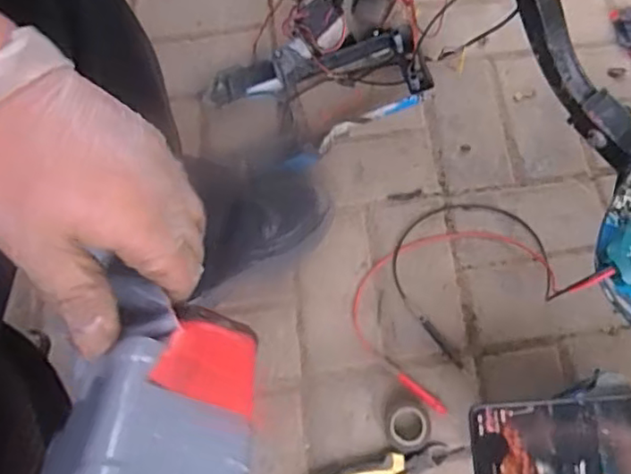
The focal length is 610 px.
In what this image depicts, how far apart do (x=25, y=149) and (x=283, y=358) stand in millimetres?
514

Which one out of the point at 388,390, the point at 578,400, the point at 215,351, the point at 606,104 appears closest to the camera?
the point at 215,351

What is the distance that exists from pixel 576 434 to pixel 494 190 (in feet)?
1.088

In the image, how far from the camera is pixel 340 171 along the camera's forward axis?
30.92 inches

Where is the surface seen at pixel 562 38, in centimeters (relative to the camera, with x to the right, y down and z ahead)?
(24.7, -19.8, 57.0)

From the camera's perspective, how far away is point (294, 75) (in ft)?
2.687

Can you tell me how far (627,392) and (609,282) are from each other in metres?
0.098

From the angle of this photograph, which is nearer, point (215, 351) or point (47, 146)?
point (47, 146)

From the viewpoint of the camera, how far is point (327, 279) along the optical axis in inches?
29.45

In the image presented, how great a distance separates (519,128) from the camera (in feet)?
2.552

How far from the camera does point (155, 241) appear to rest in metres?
0.255

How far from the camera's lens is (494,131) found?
780 millimetres

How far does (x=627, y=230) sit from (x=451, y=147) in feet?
0.994

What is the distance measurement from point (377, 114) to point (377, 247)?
0.170 meters

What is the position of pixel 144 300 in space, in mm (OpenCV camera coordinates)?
(-74, 27, 281)

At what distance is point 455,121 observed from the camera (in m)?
0.787

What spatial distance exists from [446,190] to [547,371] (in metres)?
0.248

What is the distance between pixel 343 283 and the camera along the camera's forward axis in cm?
74.3

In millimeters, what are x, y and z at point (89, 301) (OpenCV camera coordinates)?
(-90, 26, 264)

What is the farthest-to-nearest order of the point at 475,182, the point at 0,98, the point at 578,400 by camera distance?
1. the point at 475,182
2. the point at 578,400
3. the point at 0,98

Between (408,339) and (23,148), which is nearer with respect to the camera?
(23,148)

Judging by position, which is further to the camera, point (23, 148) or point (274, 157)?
point (274, 157)

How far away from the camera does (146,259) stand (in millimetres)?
261
